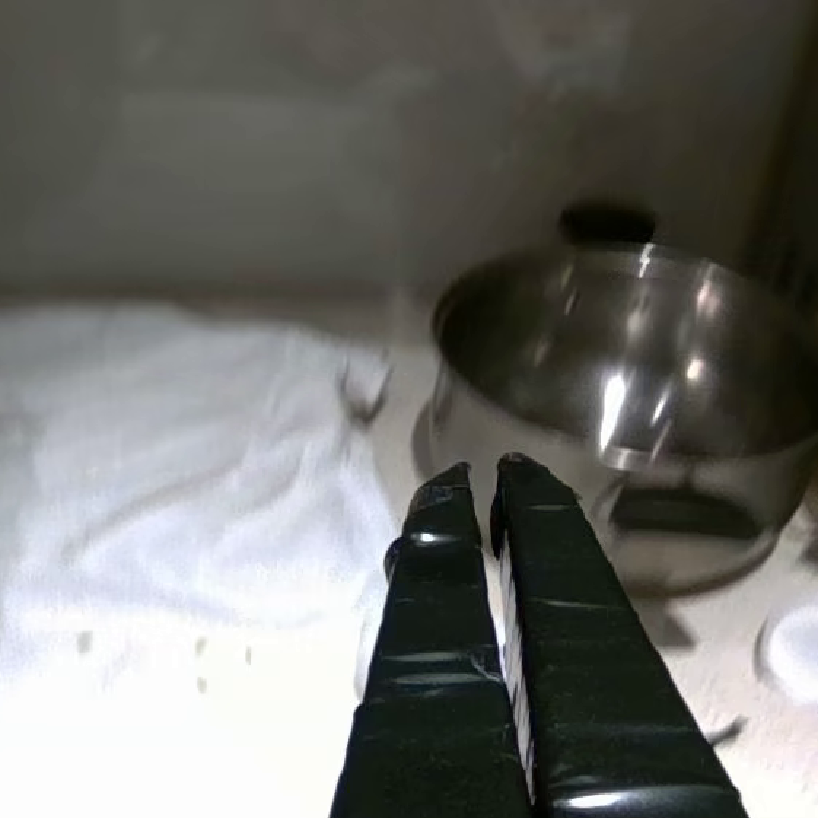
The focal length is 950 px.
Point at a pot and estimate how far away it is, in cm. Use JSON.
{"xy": [636, 369], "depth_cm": 67.3}
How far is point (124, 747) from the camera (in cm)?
46.6
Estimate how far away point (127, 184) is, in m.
0.708
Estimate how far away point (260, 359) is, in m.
0.691
